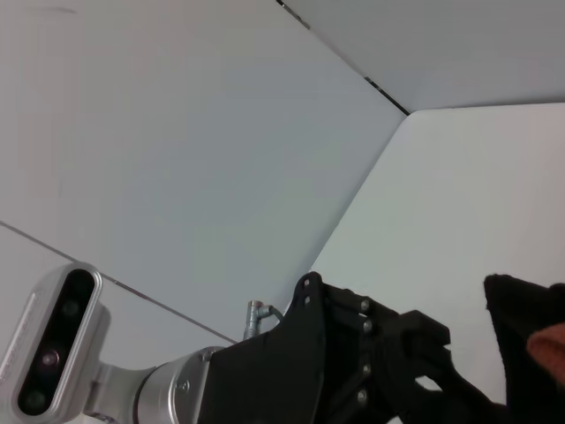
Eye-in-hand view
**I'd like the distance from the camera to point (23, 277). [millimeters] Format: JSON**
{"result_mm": 596}

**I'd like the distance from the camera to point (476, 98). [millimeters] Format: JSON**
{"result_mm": 623}

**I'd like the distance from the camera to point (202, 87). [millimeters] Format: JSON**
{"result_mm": 644}

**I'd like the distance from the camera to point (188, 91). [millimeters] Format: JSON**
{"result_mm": 637}

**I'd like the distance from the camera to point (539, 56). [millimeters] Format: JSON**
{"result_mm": 487}

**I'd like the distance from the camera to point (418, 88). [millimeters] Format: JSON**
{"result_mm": 679}

